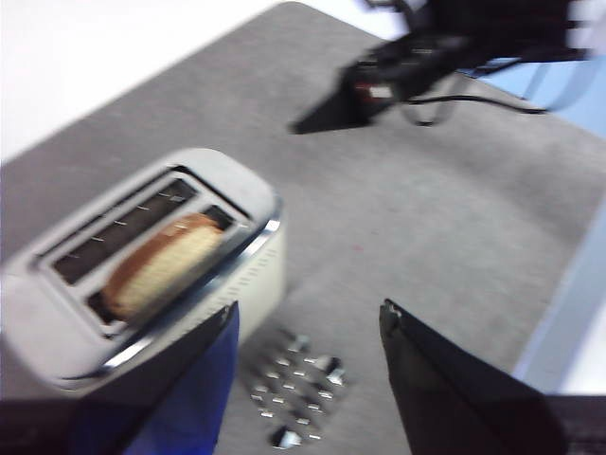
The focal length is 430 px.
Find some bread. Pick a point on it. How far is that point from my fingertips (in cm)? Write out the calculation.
Where the fingertips would meet: at (309, 315), depth ≈ 13.3 cm
Bread: at (190, 239), depth ≈ 37.0 cm
Forward = object depth - fingertip depth = 37.0 - 13.3 = 23.7 cm
Right of the fingertips ≈ -10.2 cm
Down from the fingertips ≈ -1.7 cm
Total distance = sqrt(forward^2 + right^2 + down^2) = sqrt(23.7^2 + (-10.2)^2 + (-1.7)^2) = 25.9 cm
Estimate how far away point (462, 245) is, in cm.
62.0
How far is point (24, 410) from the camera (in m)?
0.055
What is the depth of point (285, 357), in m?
0.519
